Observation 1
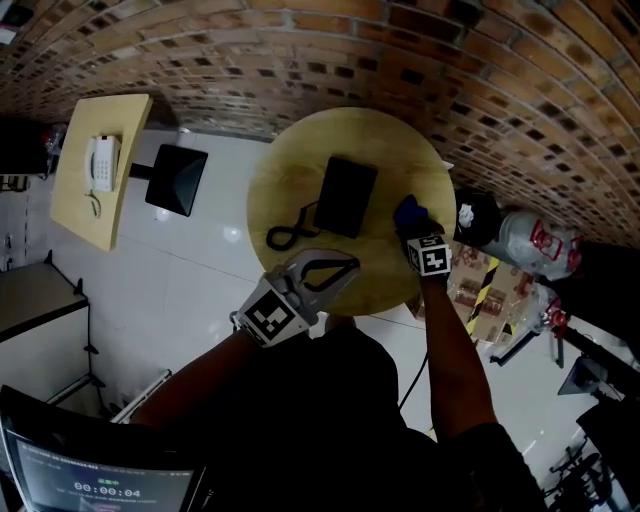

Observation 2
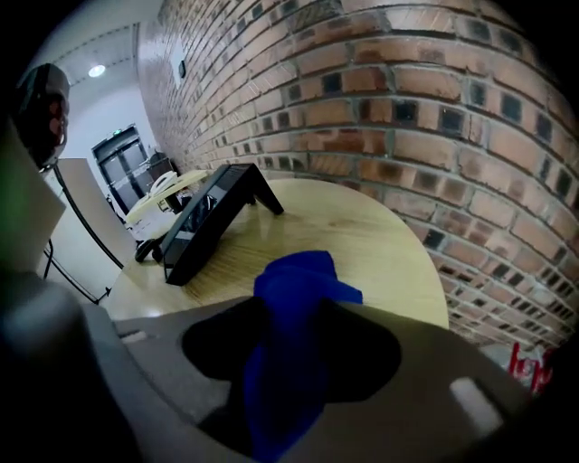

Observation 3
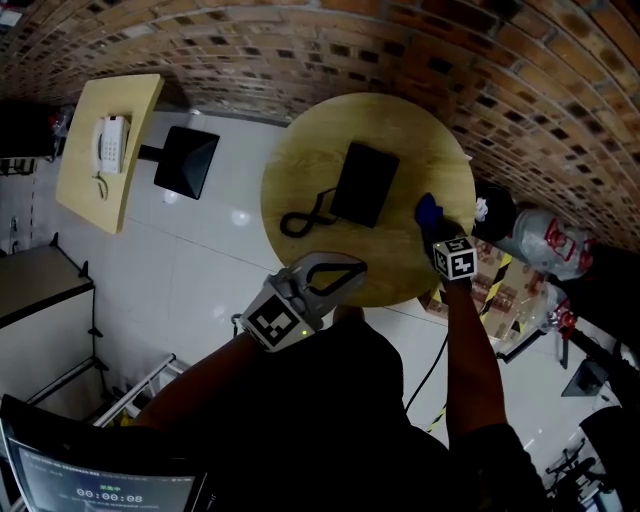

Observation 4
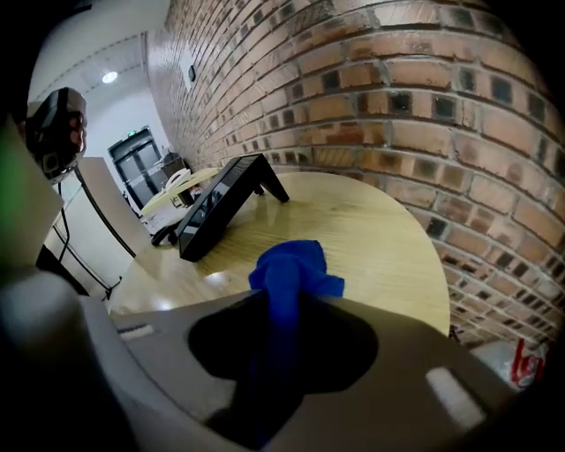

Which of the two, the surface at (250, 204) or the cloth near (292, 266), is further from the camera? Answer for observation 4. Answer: the surface at (250, 204)
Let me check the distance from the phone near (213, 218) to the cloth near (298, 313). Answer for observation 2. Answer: 5.7 inches
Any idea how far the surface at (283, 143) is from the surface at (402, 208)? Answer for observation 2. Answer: 14.1 inches
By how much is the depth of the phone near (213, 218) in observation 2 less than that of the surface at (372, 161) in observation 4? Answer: 3.8 inches
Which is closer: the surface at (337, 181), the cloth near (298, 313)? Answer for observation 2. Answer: the cloth near (298, 313)
